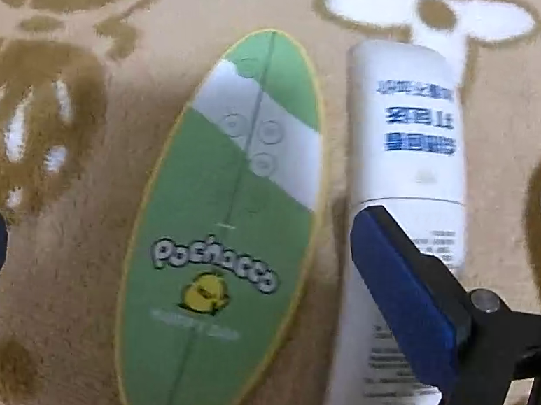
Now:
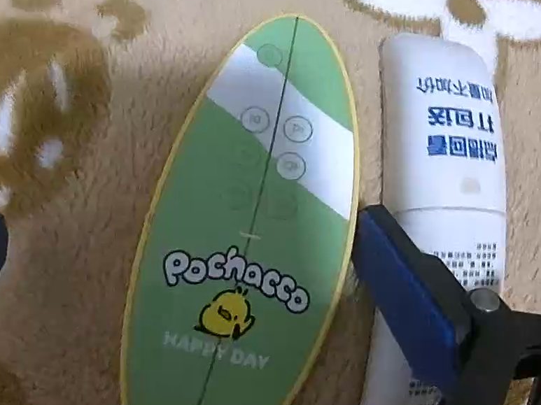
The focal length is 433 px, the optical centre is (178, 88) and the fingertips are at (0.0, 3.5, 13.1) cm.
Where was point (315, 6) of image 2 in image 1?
[290, 20]
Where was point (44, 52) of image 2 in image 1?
[49, 69]
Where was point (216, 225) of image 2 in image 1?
[197, 217]
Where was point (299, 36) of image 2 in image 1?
[275, 49]
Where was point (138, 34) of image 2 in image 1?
[130, 52]
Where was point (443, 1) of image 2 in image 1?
[414, 7]
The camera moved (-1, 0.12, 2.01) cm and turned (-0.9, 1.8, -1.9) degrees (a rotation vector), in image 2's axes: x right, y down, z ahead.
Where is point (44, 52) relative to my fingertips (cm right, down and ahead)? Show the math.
Same point in image 1: (49, 69)
Lens distortion: small
Without the rotation = (49, 69) rotated by (0.9, -1.8, 1.9) degrees = (35, 57)
Disparity in x = 35 - 44 = -9 px, too small to triangulate
Depth by eye ~ 16.5 cm
Right of the camera ~ -5.3 cm
Down from the camera ~ -1.4 cm
From the fingertips = (right, down, depth) - fingertips = (-5.3, -1.4, 16.5) - (0.0, 3.5, 13.1) = (-5.3, -4.9, 3.4) cm
Is that point where the fingertips would close? no
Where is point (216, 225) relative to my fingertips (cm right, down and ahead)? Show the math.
Same point in image 1: (197, 217)
Lens distortion: small
Without the rotation = (197, 217) rotated by (0.9, -1.8, 1.9) degrees = (179, 210)
Disparity in x = 179 - 216 = -37 px
Pixels from centre = 179 - 178 = 1 px
Depth = (focal length * move right - pixels from centre * move ahead) / disparity = (433 * (-1) - 1 * 2.01) / (-37) = (-433 - 2.01) / (-37) = -435.01 / (-37) = 11.8 cm
Right of the camera ~ 1.1 cm
Down from the camera ~ 3.9 cm
From the fingertips = (right, down, depth) - fingertips = (1.1, 3.9, 11.8) - (0.0, 3.5, 13.1) = (1.1, 0.4, -1.3) cm
Is that point where the fingertips would close? yes
